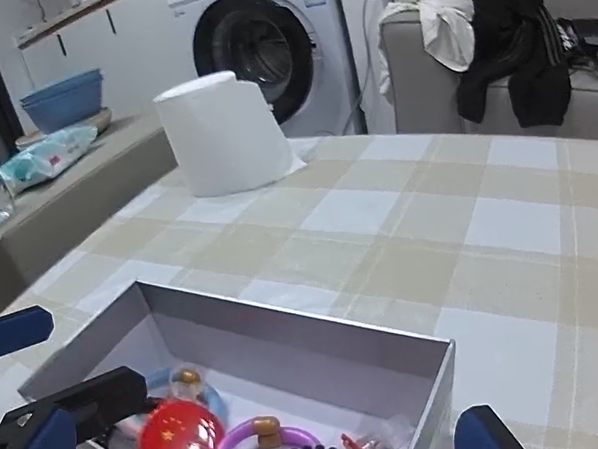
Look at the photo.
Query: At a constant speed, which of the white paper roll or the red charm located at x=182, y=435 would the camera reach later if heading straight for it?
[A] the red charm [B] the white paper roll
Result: B
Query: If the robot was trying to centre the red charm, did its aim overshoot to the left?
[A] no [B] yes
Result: A
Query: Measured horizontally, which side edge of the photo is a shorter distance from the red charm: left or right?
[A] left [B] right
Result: A
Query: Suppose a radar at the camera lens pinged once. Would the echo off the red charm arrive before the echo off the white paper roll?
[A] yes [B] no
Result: A
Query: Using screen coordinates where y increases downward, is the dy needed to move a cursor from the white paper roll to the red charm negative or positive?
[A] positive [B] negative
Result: A
